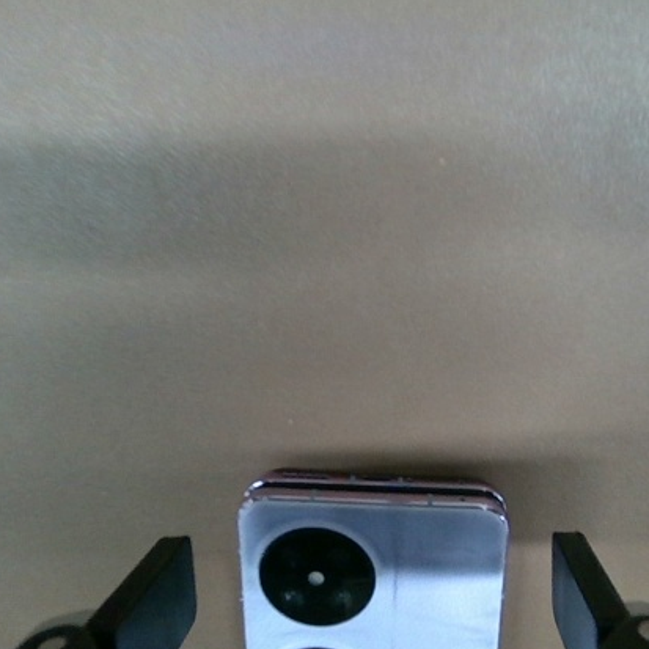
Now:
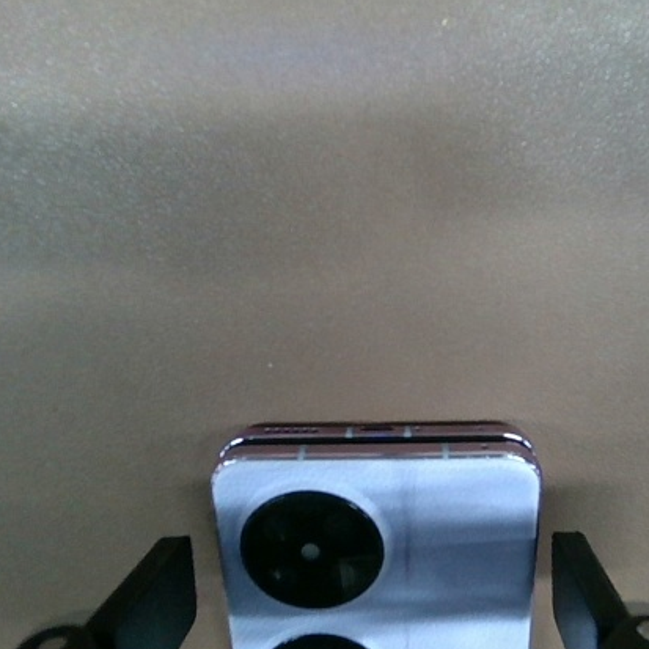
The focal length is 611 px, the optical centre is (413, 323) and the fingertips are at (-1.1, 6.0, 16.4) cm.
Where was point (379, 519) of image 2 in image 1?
[373, 554]
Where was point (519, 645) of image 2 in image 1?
out of view
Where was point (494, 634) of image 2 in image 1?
out of view
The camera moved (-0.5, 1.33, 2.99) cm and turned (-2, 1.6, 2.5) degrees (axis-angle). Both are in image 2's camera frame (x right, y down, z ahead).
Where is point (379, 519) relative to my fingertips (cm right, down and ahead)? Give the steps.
Match in image 1: (373, 554)
Lens distortion: small
Corrected for the turn = (373, 554) rotated by (2, -1.6, -2.5) degrees = (366, 532)
Disparity in x = 366 − 379 = -13 px
Pixels from centre = 366 − 413 = -47 px
Depth = (focal length × move right − pixels from centre × move ahead) ÷ disparity = (611 × (-0.5) − (-47) × 2.99) ÷ (-13) = (-305.5 − (-140.53)) ÷ (-13) = -164.97 ÷ (-13) = 12.7 cm
Right of the camera = (x − centre x) × depth ÷ focal length = (379 − 413) × 12.7 ÷ 611 = -0.7 cm
Down from the camera = (y − centre y) × depth ÷ focal length = (519 − 323) × 12.7 ÷ 611 = 4.1 cm
From the fingertips = (right, down, depth) − fingertips = (-0.7, 4.1, 12.7) − (-1.1, 6.0, 16.4) = (0.4, -1.9, -3.7) cm
Would the fingertips close on that exact spot? no
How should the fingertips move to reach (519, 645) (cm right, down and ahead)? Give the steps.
Match in image 1: out of view, so can't triangulate
Estimated depth ≈ 14.5 cm
Right of the camera = (x − centre x) × depth ÷ focal length = (519 − 413) × 14.5 ÷ 611 = 2.5 cm
Down from the camera = (y − centre y) × depth ÷ focal length = (645 − 323) × 14.5 ÷ 611 = 7.6 cm
From the fingertips = (right, down, depth) − fingertips = (2.5, 7.6, 14.5) − (-1.1, 6.0, 16.4) = (3.6, 1.6, -1.9) cm
Would the fingertips close on that exact spot? maybe
